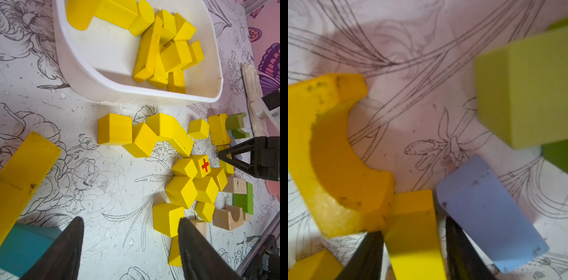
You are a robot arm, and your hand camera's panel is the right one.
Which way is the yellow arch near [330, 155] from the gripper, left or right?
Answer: left
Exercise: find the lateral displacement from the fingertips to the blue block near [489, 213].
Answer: right by 3.7 cm
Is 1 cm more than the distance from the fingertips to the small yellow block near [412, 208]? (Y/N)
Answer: N
